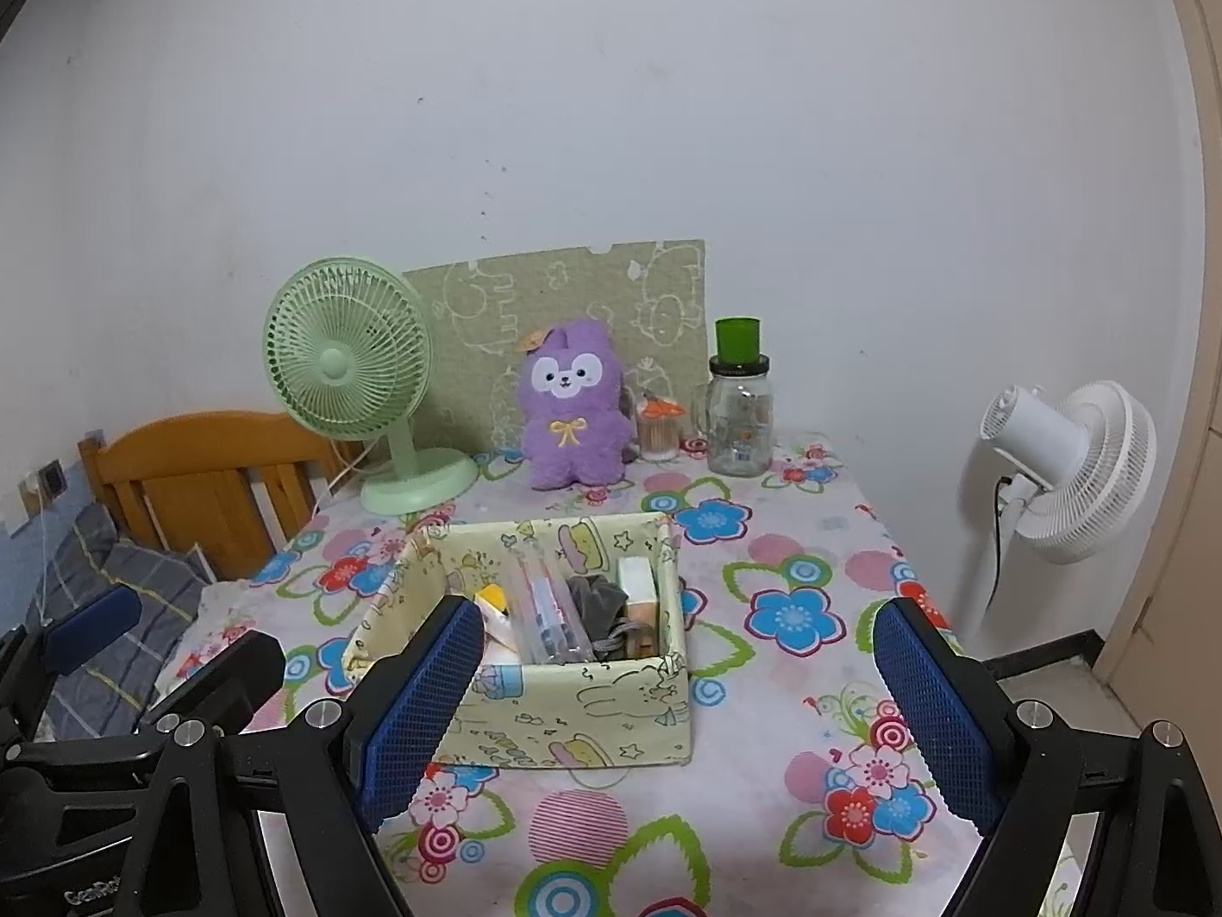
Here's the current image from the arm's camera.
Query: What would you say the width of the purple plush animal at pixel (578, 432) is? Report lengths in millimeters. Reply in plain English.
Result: The physical width of the purple plush animal at pixel (578, 432) comes out to 124 mm.
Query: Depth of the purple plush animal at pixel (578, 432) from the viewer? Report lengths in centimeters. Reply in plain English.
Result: Measured from the camera, the purple plush animal at pixel (578, 432) is 63.0 cm away.
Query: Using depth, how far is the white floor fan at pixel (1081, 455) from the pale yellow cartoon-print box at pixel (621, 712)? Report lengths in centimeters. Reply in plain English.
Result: Between the white floor fan at pixel (1081, 455) and the pale yellow cartoon-print box at pixel (621, 712), the distance is 70.2 cm.
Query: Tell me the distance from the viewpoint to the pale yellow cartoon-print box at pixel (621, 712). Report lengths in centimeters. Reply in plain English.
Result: Looking through the camera, the pale yellow cartoon-print box at pixel (621, 712) is about 26.1 cm away.
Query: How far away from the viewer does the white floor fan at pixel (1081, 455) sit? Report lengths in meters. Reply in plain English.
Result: From the viewpoint of this photo, the white floor fan at pixel (1081, 455) is 0.594 m away.
